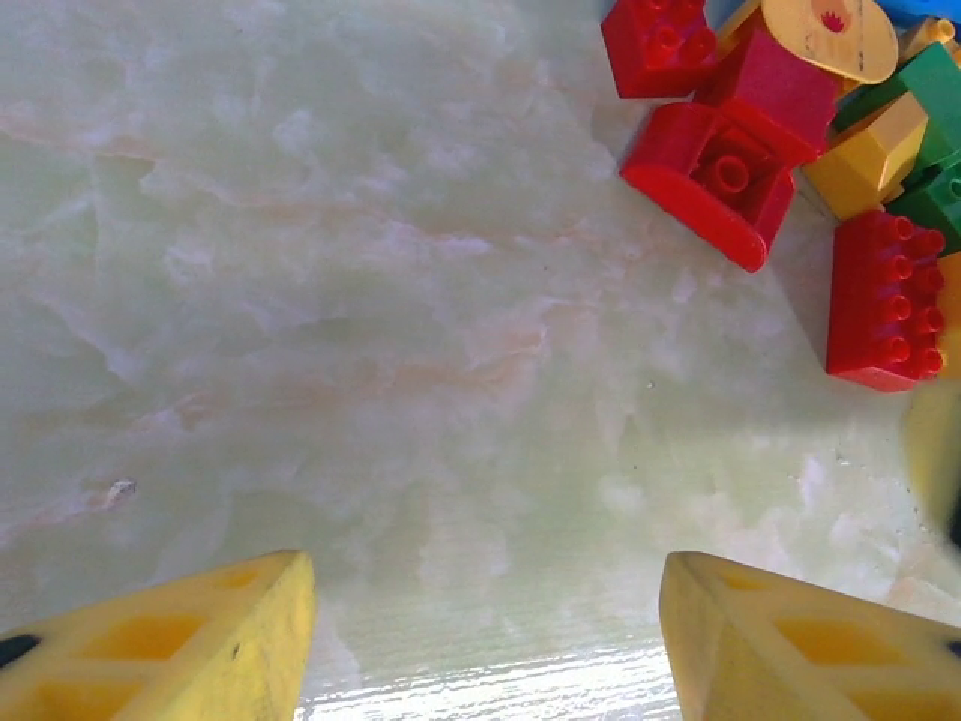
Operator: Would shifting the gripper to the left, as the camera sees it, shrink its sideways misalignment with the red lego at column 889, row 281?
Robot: no
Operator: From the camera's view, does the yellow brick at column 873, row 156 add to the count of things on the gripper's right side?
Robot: yes
